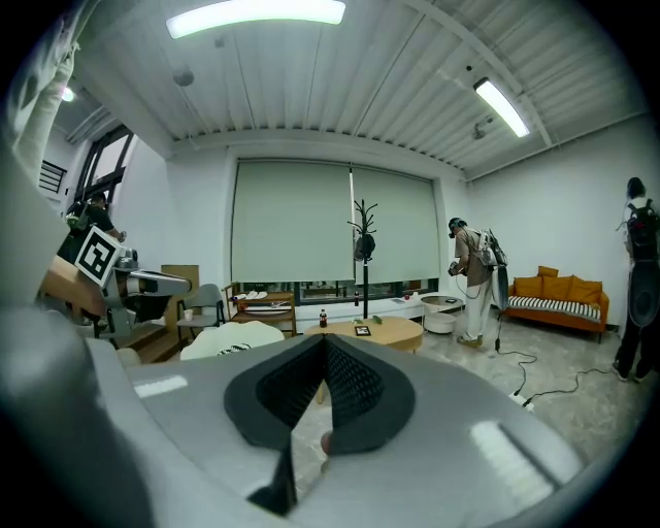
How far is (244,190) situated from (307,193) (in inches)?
35.67

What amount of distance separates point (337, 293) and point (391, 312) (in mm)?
849

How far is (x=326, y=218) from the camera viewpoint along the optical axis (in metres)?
2.185

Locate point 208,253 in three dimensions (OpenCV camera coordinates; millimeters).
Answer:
(-1469, -35, 1697)

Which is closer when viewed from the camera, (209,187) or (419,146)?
(209,187)

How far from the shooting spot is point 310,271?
2.130 metres

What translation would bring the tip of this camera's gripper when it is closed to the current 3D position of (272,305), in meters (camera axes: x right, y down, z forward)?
(-0.720, 0.627, 1.914)

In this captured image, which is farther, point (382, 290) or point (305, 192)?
point (382, 290)

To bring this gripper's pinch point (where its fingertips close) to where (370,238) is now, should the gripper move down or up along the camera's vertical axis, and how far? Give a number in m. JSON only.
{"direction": "up", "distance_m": 0.250}

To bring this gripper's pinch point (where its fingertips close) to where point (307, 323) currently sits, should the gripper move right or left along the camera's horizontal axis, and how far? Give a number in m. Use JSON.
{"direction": "left", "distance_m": 0.227}

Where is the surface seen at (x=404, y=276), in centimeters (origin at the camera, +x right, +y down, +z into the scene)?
(128.6, 34.2, 238.5)

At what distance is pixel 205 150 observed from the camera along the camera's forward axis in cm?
167.7

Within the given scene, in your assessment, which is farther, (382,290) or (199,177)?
(382,290)

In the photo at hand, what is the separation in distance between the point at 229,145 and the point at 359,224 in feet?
7.295

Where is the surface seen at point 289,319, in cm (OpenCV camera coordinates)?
(-37.2, 64.1, 149.8)

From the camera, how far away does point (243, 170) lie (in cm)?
198.7

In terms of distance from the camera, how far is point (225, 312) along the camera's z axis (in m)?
1.691

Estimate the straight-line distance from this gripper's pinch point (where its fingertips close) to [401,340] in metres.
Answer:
1.177

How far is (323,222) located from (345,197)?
0.526 metres

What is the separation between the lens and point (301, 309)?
2.004 meters

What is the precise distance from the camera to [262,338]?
1234 millimetres

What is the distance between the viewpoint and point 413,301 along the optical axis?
2.199 meters

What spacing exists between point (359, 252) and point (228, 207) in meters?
1.789

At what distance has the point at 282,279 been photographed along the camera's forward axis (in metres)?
2.057

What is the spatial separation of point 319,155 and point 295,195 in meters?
0.728
